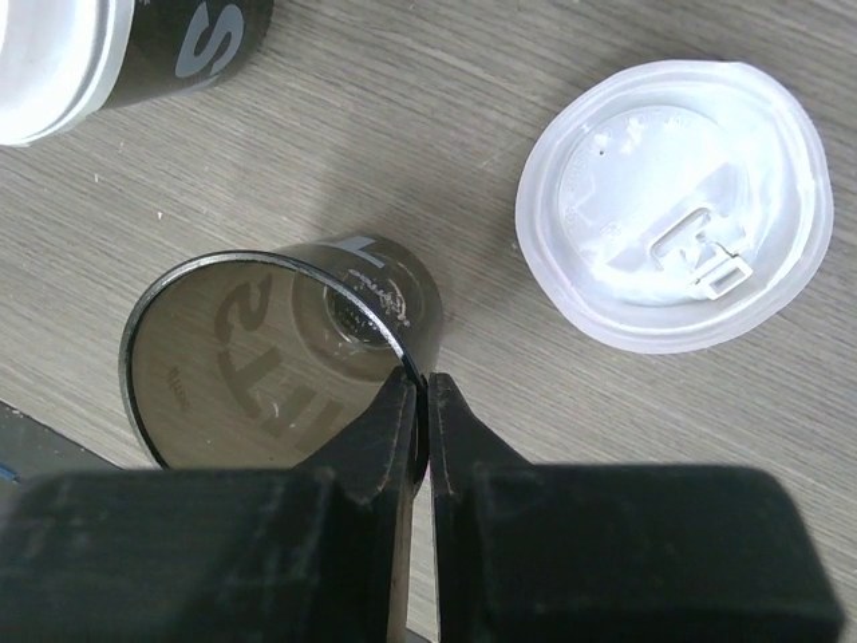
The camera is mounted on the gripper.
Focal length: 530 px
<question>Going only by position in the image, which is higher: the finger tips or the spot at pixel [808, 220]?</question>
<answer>The spot at pixel [808, 220] is higher in the image.</answer>
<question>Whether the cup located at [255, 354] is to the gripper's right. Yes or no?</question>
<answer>No.</answer>
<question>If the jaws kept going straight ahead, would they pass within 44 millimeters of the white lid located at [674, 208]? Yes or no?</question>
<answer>No.</answer>
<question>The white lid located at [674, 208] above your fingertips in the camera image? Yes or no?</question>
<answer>Yes.</answer>
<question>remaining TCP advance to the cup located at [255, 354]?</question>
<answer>Around 27 millimeters to go.</answer>
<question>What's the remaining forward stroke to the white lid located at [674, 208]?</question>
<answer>About 62 millimeters, forward only.</answer>
